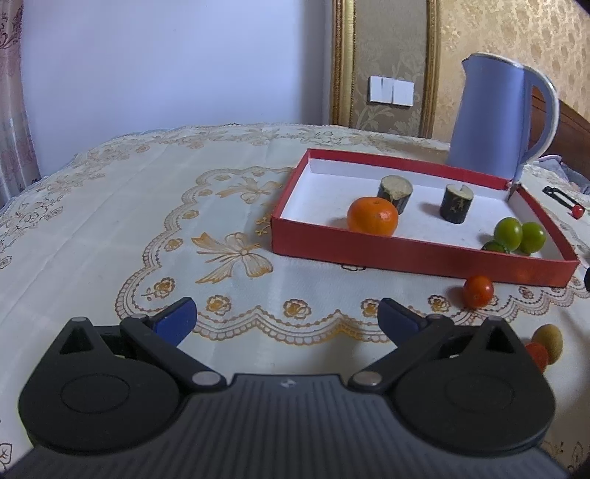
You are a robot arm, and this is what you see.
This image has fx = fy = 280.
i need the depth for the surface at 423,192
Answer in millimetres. 322
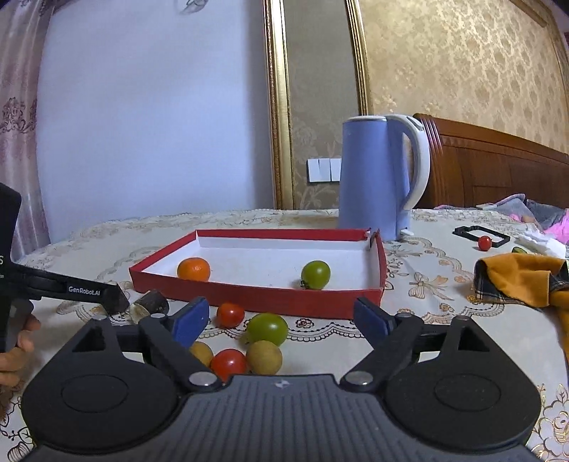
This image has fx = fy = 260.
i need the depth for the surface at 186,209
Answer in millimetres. 1082
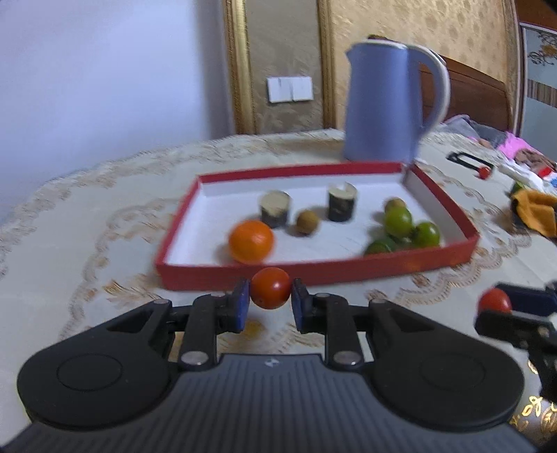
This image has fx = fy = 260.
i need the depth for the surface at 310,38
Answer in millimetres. 781
